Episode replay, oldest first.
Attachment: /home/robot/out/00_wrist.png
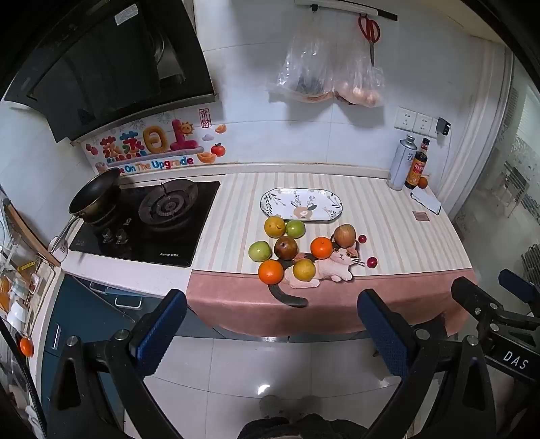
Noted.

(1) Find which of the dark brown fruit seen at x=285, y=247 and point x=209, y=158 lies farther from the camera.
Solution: point x=209, y=158
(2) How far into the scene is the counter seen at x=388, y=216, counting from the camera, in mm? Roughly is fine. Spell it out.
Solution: six hundred seventy-four millimetres
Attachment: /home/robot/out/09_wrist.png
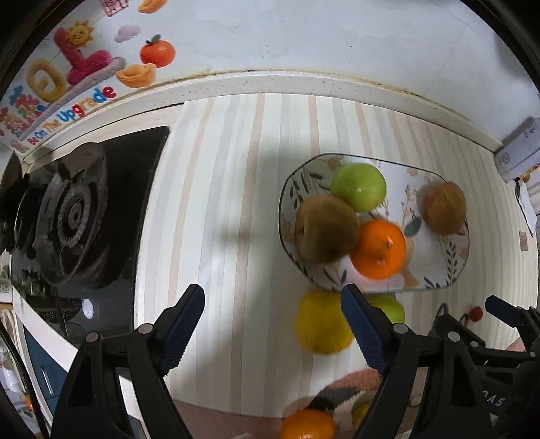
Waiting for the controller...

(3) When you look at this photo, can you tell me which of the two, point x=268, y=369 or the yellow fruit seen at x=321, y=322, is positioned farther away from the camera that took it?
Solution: point x=268, y=369
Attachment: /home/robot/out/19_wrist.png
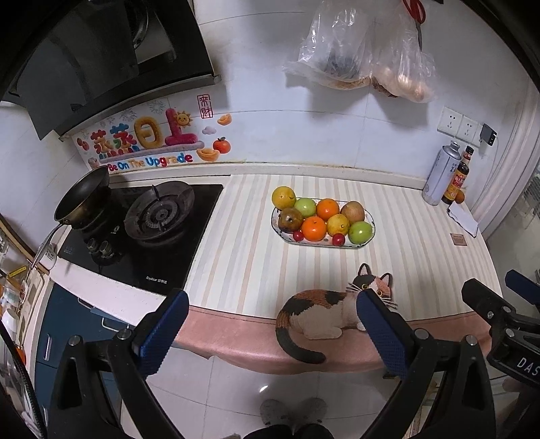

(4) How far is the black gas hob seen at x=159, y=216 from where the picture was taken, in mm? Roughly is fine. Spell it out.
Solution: five hundred eighty-three millimetres
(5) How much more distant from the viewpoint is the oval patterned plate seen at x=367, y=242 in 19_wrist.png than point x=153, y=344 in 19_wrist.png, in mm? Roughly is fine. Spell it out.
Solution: four hundred twenty-five millimetres
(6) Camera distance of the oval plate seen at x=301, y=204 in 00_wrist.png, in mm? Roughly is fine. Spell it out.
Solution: seven hundred fourteen millimetres
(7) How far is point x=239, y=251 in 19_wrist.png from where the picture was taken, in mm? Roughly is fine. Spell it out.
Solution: five hundred sixteen millimetres
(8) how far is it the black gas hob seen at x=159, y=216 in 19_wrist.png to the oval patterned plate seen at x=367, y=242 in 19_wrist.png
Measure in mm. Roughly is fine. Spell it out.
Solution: six hundred twelve millimetres
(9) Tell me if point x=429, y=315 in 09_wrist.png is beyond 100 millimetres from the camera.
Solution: yes
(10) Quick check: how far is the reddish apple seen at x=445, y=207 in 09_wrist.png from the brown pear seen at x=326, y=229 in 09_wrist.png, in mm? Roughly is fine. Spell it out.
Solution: one hundred fifty-nine millimetres
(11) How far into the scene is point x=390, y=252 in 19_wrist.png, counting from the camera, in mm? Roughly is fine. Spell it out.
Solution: four hundred eighty-four millimetres
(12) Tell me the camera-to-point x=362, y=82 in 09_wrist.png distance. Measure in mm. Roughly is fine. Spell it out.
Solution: two hundred forty-five millimetres
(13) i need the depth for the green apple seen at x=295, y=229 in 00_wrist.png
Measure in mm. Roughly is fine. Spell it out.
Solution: five hundred ninety-four millimetres
